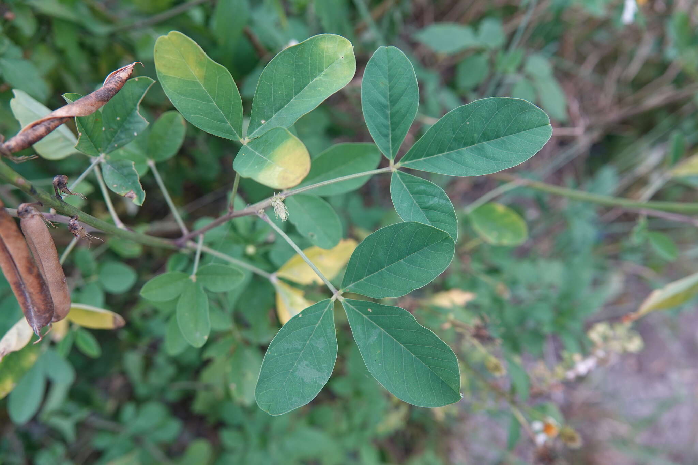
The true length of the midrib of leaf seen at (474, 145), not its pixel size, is 60mm.
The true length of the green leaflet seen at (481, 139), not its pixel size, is 60mm.
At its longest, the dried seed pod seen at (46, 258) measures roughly 40mm.
